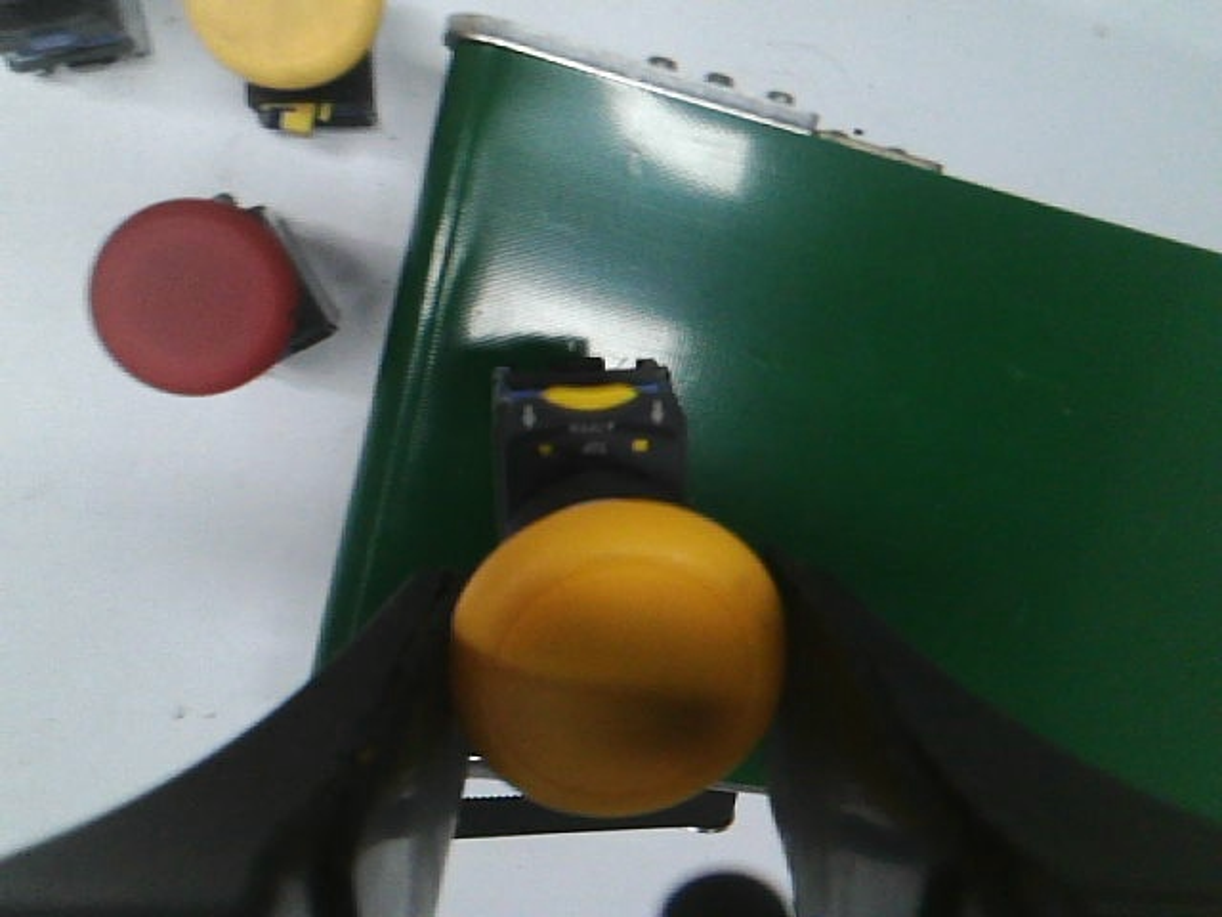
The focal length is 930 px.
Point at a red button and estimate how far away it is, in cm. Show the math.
Pixel: (193, 287)
Edges: (104, 341), (285, 250)
Apparent size = √((285 - 104)² + (341 - 250)²) = 203 px
True size ≈ 3.9 cm
Depth = focal length × true size / apparent size = 930 × 3.9 / 203 = 17.9 cm
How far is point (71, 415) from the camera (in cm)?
25.3
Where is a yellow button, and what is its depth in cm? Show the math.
Pixel: (281, 42)
Edges: (205, 44), (371, 44)
Apparent size = 371 - 205 = 166 px
True size ≈ 3.1 cm
Depth = focal length × true size / apparent size = 930 × 3.1 / 166 = 17.4 cm
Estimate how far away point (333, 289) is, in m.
0.260
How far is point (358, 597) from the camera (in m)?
0.203
